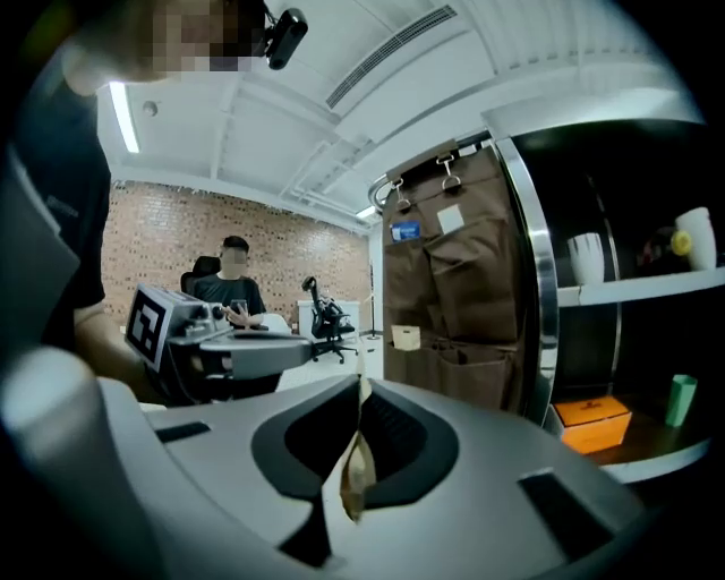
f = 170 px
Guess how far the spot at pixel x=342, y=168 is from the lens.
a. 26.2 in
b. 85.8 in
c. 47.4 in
b

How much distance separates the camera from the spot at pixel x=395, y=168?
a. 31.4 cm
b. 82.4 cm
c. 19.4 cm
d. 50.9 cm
a

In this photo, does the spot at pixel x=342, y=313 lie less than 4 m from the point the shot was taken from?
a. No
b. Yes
b

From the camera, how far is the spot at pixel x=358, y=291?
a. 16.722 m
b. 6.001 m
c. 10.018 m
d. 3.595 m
d

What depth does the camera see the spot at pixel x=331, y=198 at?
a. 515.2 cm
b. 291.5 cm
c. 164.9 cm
b

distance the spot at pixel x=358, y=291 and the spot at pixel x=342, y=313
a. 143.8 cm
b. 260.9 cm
a

